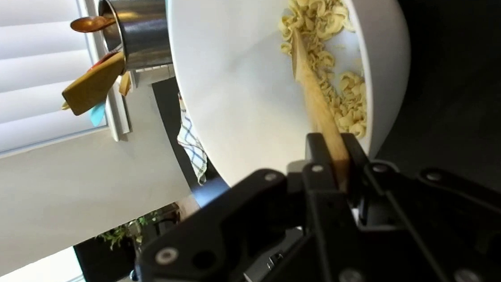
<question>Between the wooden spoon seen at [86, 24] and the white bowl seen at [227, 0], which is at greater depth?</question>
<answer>the wooden spoon</answer>
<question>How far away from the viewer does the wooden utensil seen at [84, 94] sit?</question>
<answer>541 mm</answer>
